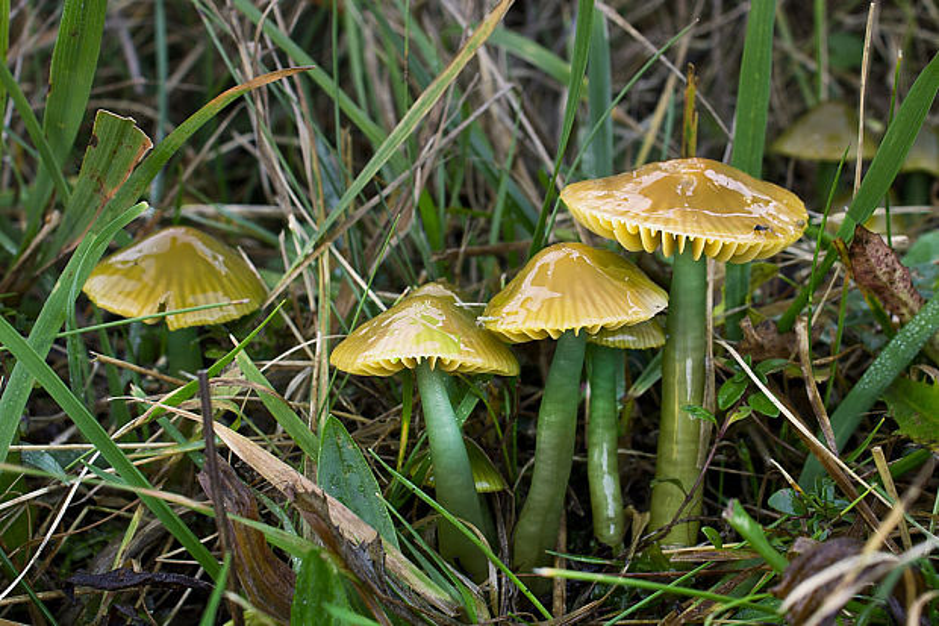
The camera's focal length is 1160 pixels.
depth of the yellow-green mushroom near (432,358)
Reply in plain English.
Measured from the camera, the yellow-green mushroom near (432,358) is 15.5 cm away.
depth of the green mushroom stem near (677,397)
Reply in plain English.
Measured from the camera, the green mushroom stem near (677,397) is 16.4 cm away.
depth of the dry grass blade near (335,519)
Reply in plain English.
Measured from the camera, the dry grass blade near (335,519) is 14.1 cm away.
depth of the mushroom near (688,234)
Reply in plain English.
Measured from the camera, the mushroom near (688,234) is 14.4 cm away.
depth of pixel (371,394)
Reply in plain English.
Measured from the camera, pixel (371,394) is 18.4 cm away.
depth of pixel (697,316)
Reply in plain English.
Measured from the camera, pixel (697,316) is 16.2 cm away.
